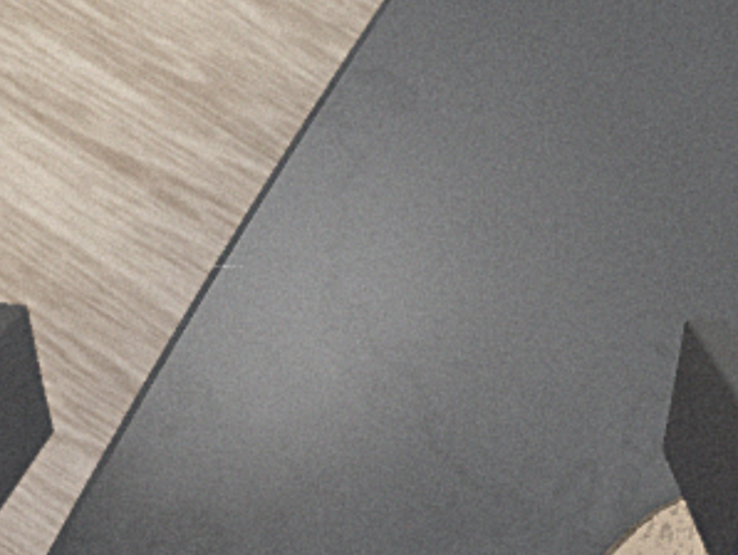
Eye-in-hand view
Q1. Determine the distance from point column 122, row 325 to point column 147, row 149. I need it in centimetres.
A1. Straight line: 22.1 centimetres.

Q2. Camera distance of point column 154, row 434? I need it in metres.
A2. Its depth is about 0.166 metres.

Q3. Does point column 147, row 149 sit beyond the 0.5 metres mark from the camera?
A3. Yes

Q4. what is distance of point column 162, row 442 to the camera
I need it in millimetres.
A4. 166 millimetres or so.

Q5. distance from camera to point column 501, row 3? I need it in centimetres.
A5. Roughly 20.3 centimetres from the viewpoint.

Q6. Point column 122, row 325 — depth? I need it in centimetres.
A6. Around 91.0 centimetres.

